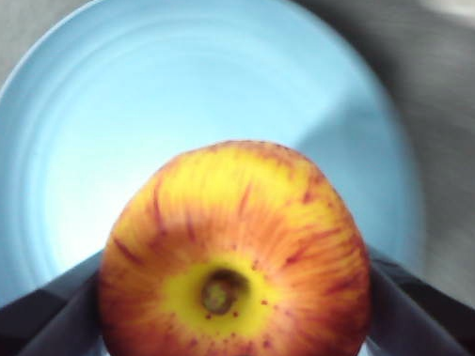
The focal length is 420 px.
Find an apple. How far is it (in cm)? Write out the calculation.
Position in the image: (235, 256)
Edges: (101, 267), (368, 267)
Span in pixels = 368 - 101 = 267 px
True span ≈ 6.2 cm
Distance = focal length · true span / span in pixels = 420 · 6.2 / 267 = 9.8 cm
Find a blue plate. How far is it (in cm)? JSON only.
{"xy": [170, 66], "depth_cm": 21.1}
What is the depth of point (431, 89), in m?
0.187
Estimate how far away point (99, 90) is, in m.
0.217
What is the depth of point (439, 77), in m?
0.187
